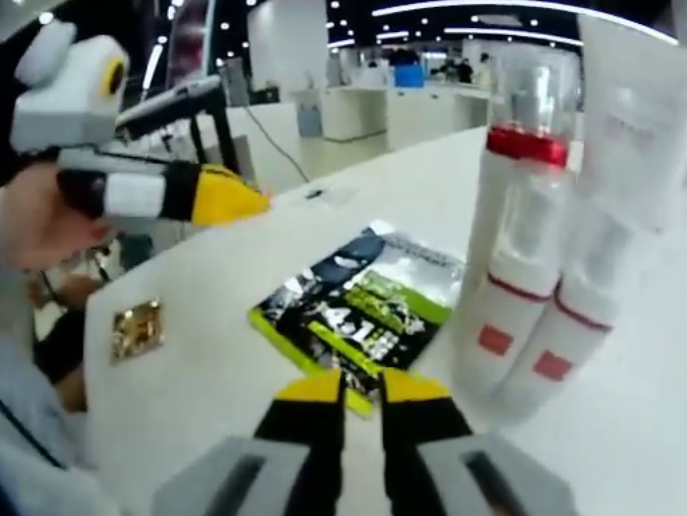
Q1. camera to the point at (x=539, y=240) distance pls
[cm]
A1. It's 7.7 centimetres away.

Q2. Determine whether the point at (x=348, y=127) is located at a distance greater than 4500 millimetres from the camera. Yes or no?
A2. No.

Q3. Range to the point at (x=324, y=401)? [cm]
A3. Close to 8.7 centimetres.

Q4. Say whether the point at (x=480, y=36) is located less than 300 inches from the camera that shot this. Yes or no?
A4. Yes.

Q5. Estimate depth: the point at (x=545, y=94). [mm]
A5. It's roughly 75 millimetres from the lens.

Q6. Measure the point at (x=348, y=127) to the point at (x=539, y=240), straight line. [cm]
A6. They're about 348.9 centimetres apart.

